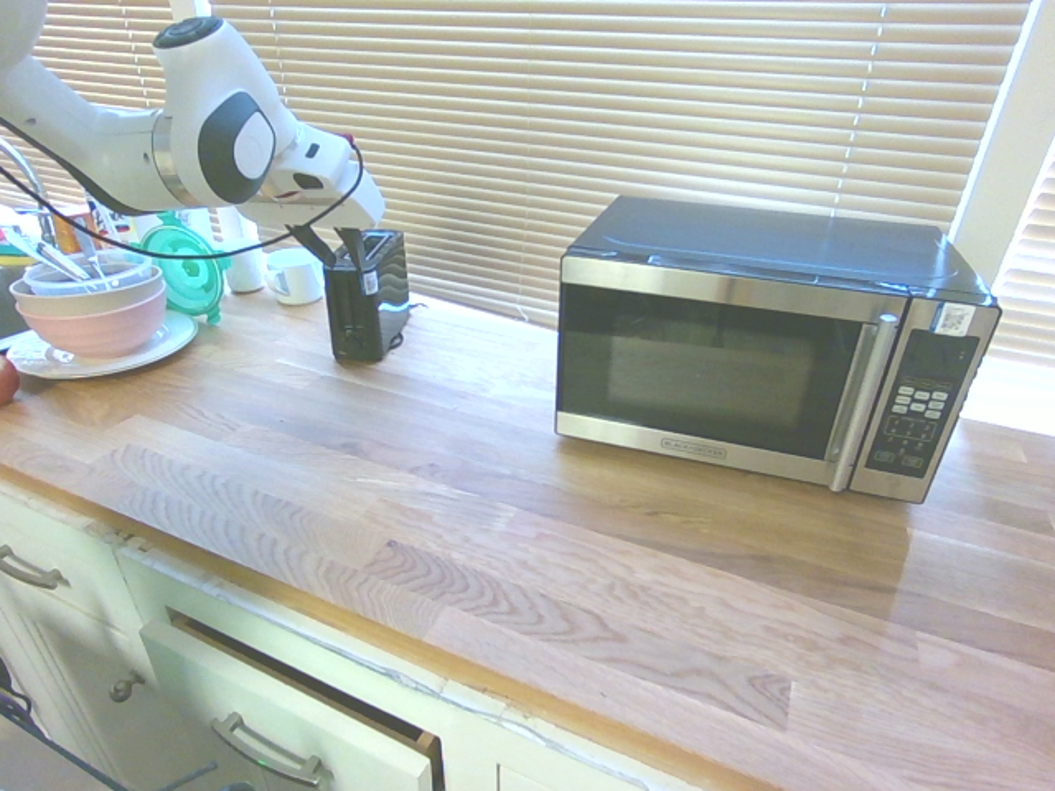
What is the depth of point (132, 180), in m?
0.61
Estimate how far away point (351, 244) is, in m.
0.84
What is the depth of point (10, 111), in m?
0.53
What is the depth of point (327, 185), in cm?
71.6
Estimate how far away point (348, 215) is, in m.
0.78
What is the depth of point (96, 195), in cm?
63.4
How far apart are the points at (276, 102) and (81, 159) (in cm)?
18.8
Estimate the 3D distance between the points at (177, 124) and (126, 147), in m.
0.06
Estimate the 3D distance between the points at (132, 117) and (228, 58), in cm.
10.4
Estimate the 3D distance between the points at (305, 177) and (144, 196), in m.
0.16
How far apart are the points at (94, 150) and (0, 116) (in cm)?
7.6
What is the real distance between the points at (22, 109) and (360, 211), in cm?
31.5
